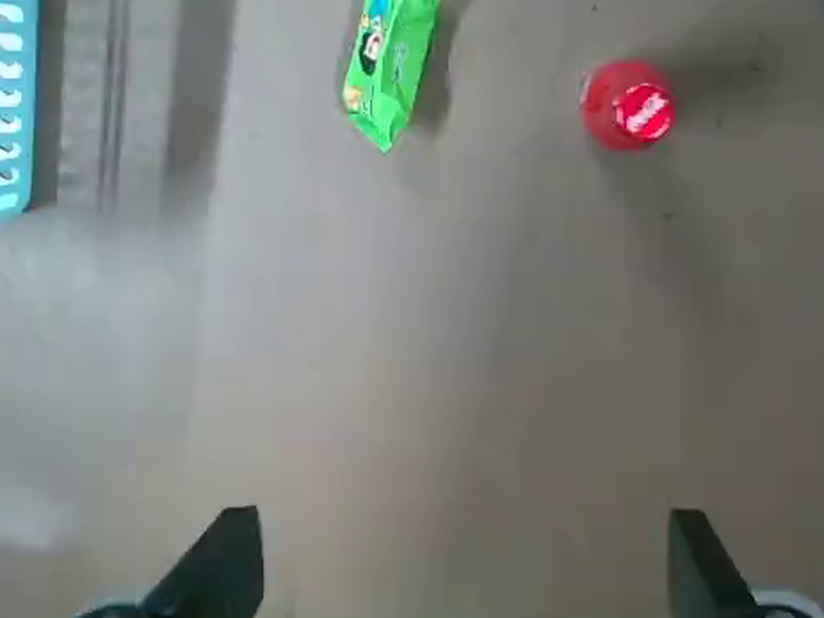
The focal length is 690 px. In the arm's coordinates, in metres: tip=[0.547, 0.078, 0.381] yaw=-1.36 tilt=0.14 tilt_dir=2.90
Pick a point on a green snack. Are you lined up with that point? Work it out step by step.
Green snack: pixel (395, 25)
Spot straight below the gripper: (528, 225)
Error right in the picture ≈ -0.084 m
Error up in the picture ≈ 0.140 m
Picture right, in the arm's axes = (cos(yaw), sin(yaw)) = (cos(-1.36), sin(-1.36)) = (0.209, -0.978)
Picture up, in the arm's axes = (-sin(yaw), cos(yaw)) = (0.978, 0.209)
Move = error right × picture right + error up × picture up = -0.084 × (0.209, -0.978) + 0.140 × (0.978, 0.209) = (0.119, 0.111) m
Goal = tip + move = (0.547, 0.078) + (0.119, 0.111) = (0.666, 0.189) m
Length of the move = √(0.119² + 0.111²) = 0.163 m
Lined up (within 0.02 m)? 0.163 ≥ 0.02, so no
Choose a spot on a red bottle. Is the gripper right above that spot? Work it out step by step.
Red bottle: pixel (625, 97)
Spot straight below the gripper: (528, 225)
Error right in the picture ≈ 0.051 m
Error up in the picture ≈ 0.092 m
Picture right, in the arm's axes = (cos(yaw), sin(yaw)) = (cos(-1.36), sin(-1.36)) = (0.209, -0.978)
Picture up, in the arm's axes = (-sin(yaw), cos(yaw)) = (0.978, 0.209)
Move = error right × picture right + error up × picture up = 0.051 × (0.209, -0.978) + 0.092 × (0.978, 0.209) = (0.101, -0.031) m
Goal = tip + move = (0.547, 0.078) + (0.101, -0.031) = (0.648, 0.047) m
Length of the move = √(0.101² + (-0.031)²) = 0.106 m
Lined up (within 0.02 m)? 0.106 ≥ 0.02, so no
